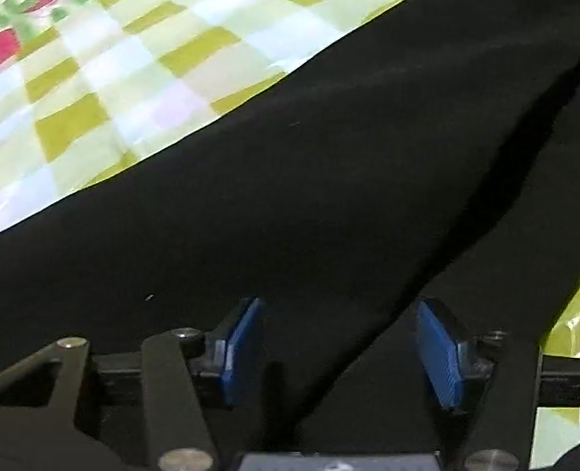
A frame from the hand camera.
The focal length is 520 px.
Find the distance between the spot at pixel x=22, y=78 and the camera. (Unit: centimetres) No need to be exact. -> 45 centimetres
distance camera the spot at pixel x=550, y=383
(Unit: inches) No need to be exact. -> 4 inches
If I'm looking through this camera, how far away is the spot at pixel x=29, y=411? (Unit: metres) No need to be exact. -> 0.07 metres
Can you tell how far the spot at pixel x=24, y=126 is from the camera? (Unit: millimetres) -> 377 millimetres
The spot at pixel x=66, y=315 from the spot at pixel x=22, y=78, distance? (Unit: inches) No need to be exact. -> 15 inches
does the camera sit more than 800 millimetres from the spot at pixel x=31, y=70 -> no
